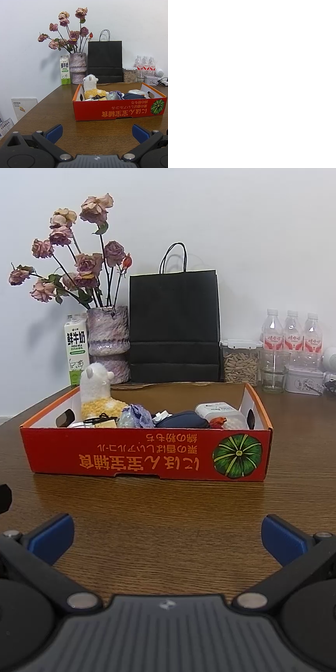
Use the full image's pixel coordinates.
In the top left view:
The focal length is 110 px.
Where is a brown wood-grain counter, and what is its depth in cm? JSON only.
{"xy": [43, 117], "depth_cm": 37.6}
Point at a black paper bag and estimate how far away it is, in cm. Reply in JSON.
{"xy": [104, 61], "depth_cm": 76.9}
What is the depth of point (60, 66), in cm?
79.7
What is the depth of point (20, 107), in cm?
106.2
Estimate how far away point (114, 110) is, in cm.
33.9
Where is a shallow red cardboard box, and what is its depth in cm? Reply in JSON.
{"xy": [119, 109], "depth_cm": 33.8}
